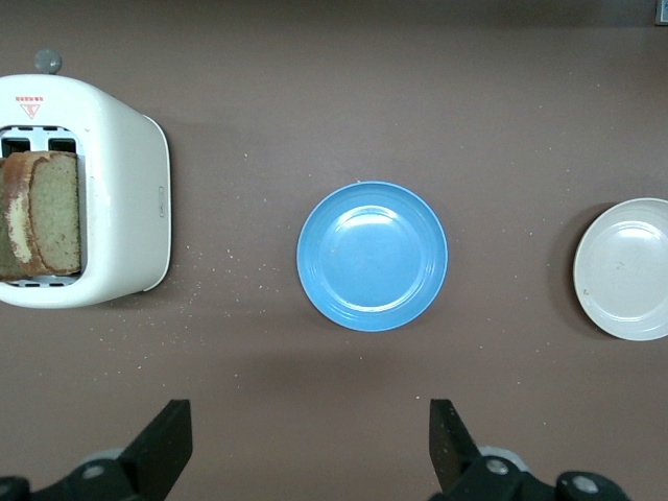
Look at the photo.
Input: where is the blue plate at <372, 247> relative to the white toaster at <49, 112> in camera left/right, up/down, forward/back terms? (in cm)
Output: right by 31.2, down by 12.2, forward by 18.0
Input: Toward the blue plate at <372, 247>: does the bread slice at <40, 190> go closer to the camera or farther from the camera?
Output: farther
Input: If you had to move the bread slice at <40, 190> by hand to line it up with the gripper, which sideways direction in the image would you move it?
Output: right
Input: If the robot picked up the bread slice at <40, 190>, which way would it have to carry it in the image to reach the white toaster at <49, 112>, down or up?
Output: up
